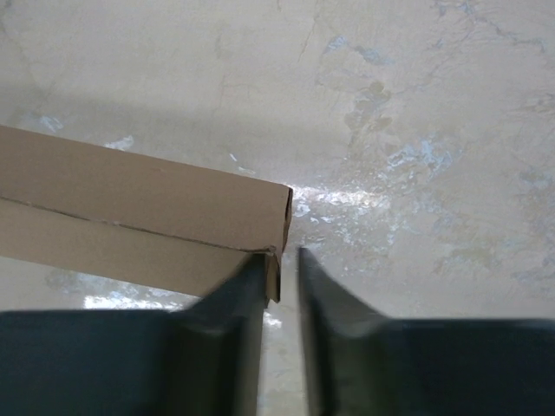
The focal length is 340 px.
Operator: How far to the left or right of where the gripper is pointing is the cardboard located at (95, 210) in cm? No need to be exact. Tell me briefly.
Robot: Looks like 7 cm to the left.
